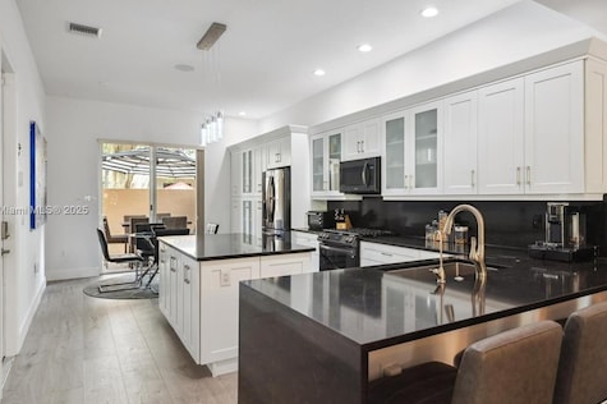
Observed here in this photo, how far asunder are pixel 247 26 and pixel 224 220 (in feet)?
15.6

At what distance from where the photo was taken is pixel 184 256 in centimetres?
326

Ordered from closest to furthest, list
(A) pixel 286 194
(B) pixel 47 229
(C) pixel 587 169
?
(C) pixel 587 169
(A) pixel 286 194
(B) pixel 47 229

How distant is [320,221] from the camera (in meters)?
5.14

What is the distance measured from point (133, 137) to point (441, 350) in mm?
6763

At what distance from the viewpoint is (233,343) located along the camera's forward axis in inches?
120

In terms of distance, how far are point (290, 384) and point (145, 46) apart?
4.08 meters

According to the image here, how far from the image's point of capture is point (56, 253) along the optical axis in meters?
6.62

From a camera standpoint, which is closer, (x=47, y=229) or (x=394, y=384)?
(x=394, y=384)

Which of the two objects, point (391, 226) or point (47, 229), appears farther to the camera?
point (47, 229)

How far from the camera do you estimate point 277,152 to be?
5976 millimetres

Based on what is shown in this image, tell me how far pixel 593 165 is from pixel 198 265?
9.05ft

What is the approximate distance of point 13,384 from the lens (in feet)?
9.61

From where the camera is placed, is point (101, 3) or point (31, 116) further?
point (31, 116)

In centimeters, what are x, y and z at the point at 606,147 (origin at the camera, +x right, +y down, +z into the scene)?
(205, -37, 261)

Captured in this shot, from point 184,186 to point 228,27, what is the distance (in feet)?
14.7

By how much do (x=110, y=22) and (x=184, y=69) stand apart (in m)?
1.34

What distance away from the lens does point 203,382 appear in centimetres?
288

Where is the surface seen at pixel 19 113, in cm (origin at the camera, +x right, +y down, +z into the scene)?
(-253, -79, 388)

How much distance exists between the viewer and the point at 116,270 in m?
7.22

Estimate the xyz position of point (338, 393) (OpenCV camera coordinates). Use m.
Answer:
(0.10, 0.57, 1.19)

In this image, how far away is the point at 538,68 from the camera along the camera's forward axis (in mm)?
2765

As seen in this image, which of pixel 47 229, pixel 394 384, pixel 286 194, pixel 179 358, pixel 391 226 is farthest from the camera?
pixel 47 229
